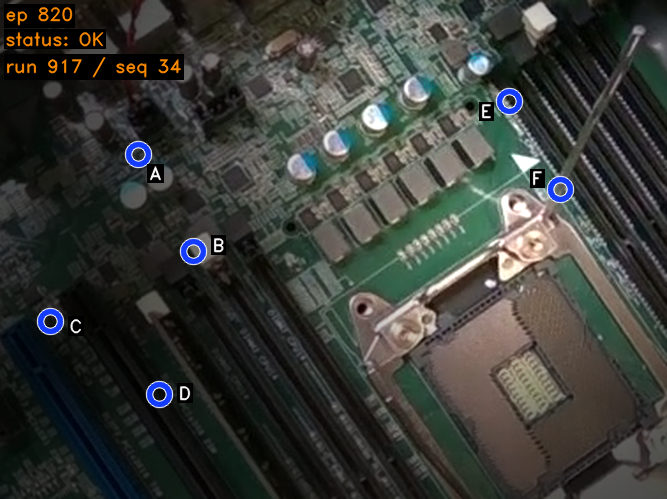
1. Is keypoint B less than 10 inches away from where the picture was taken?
yep
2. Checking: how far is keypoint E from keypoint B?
Between keypoint E and keypoint B, the distance is 4.2 inches.
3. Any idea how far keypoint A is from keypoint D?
Straight-line distance, keypoint A to keypoint D: 2.8 inches.
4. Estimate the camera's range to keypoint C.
The z-distance from the camera to keypoint C is 7.9 inches.
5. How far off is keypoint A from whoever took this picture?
Seen from the camera, keypoint A lies at a depth of 8.2 inches.
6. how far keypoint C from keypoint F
The actual distance between keypoint C and keypoint F is close to 6.0 inches.
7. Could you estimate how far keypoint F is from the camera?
In this image, the depth of keypoint F is roughly 7.8 inches.
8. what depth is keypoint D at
The depth of keypoint D is 7.6 inches.
